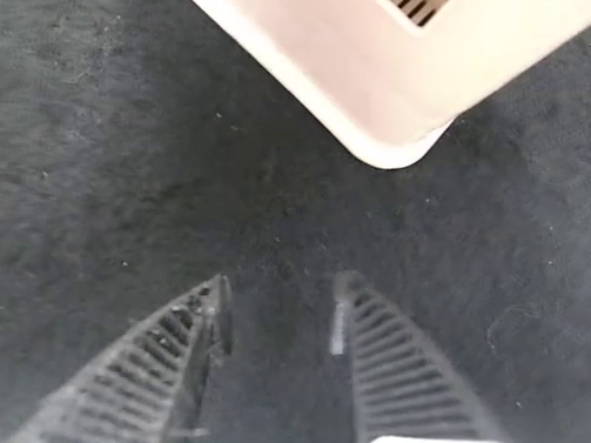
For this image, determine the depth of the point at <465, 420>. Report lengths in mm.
89 mm

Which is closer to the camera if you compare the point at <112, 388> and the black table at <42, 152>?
the point at <112, 388>

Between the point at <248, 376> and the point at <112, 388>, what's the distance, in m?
0.064 m

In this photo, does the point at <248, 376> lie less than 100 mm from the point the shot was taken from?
no

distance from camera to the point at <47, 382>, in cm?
13.8 cm

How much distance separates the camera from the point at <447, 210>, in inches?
7.1 in

